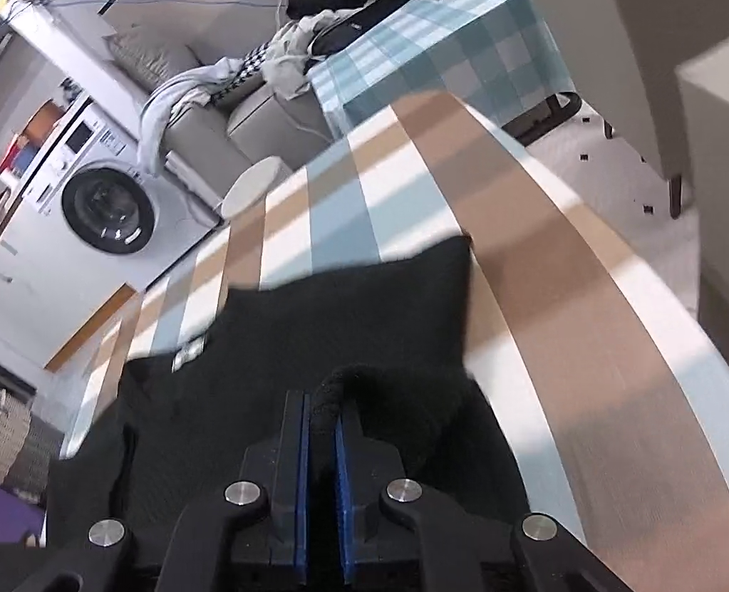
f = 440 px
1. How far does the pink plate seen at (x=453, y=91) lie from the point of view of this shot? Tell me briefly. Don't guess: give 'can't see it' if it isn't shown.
can't see it
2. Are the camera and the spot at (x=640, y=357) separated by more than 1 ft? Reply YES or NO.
NO.
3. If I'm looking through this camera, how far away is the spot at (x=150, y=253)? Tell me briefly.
Around 7.2 ft.
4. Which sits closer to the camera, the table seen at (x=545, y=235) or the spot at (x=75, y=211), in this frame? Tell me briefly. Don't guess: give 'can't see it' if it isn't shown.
The table seen at (x=545, y=235), by the look of it.
